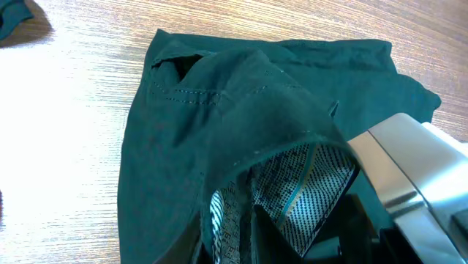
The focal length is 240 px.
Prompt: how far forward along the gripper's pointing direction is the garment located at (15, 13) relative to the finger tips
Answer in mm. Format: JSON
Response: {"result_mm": 142}

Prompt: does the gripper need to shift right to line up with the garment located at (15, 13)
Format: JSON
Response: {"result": false}

